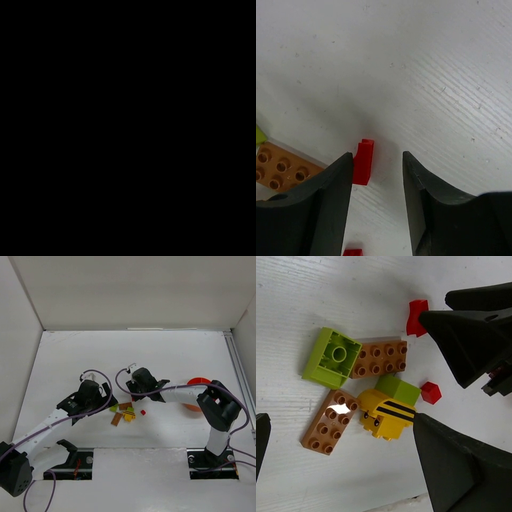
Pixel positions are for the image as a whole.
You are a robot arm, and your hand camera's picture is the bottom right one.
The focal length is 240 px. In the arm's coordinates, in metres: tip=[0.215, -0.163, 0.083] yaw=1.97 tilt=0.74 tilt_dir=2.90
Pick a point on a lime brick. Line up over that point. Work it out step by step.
Lime brick: at (331, 357)
Where the gripper would land: (300, 387)
Error right in the image ≈ 0.021 m
Error up in the image ≈ 0.028 m
Image right, in the arm's axes = (cos(yaw), sin(yaw)) = (cos(1.97), sin(1.97)) = (-0.389, 0.921)
Image up, in the arm's axes = (-sin(yaw), cos(yaw)) = (-0.921, -0.389)
Move = error right × image right + error up × image up = 0.021 × (-0.389, 0.921) + 0.028 × (-0.921, -0.389) = (-0.034, 0.008) m
New position = tip + move = (0.215, -0.163) + (-0.034, 0.008) = (0.181, -0.155) m
Distance to move = √((-0.034)² + 0.008²) = 0.035 m
Already lined up (within 0.02 m)? 0.035 ≥ 0.02, so no
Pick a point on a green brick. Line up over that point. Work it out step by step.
Green brick: at (397, 387)
Where the gripper would land: (300, 387)
Error right in the image ≈ 0.084 m
Error up in the image ≈ -0.006 m
Image right, in the arm's axes = (cos(yaw), sin(yaw)) = (cos(1.97), sin(1.97)) = (-0.389, 0.921)
Image up, in the arm's axes = (-sin(yaw), cos(yaw)) = (-0.921, -0.389)
Move = error right × image right + error up × image up = 0.084 × (-0.389, 0.921) + (-0.006) × (-0.921, -0.389) = (-0.027, 0.080) m
New position = tip + move = (0.215, -0.163) + (-0.027, 0.080) = (0.188, -0.083) m
Distance to move = √((-0.027)² + 0.080²) = 0.084 m
Already lined up (within 0.02 m)? 0.084 ≥ 0.02, so no
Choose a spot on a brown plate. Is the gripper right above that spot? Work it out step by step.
Brown plate: at (382, 358)
Where the gripper would land: (300, 387)
Error right in the image ≈ 0.079 m
Error up in the image ≈ 0.020 m
Image right, in the arm's axes = (cos(yaw), sin(yaw)) = (cos(1.97), sin(1.97)) = (-0.389, 0.921)
Image up, in the arm's axes = (-sin(yaw), cos(yaw)) = (-0.921, -0.389)
Move = error right × image right + error up × image up = 0.079 × (-0.389, 0.921) + 0.020 × (-0.921, -0.389) = (-0.049, 0.065) m
New position = tip + move = (0.215, -0.163) + (-0.049, 0.065) = (0.166, -0.098) m
Distance to move = √((-0.049)² + 0.065²) = 0.081 m
Lined up (within 0.02 m)? 0.081 ≥ 0.02, so no
